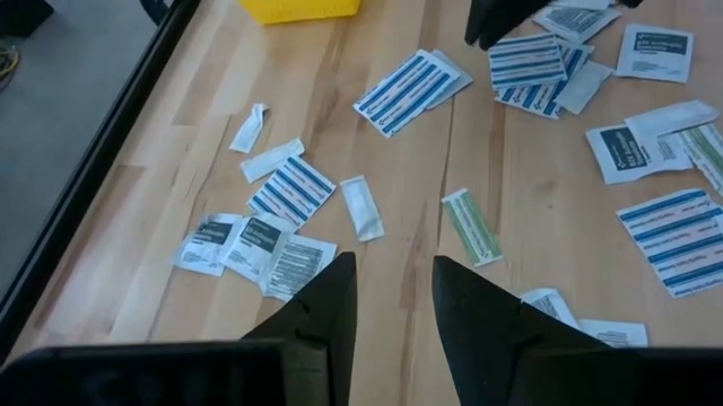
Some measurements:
If this image were projected onto a thin screen and watched from in front of the screen, would the greenish strip at (x=471, y=226) appear to the right or left of the striped strip at (x=292, y=188)?
[A] right [B] left
Answer: [A]
With image x growing to the right, if the target is the striped strip at (x=292, y=188) and the gripper is at the greenish strip at (x=471, y=226), is the error (target x minus gripper x) positive or negative?
[A] negative [B] positive
Answer: [A]
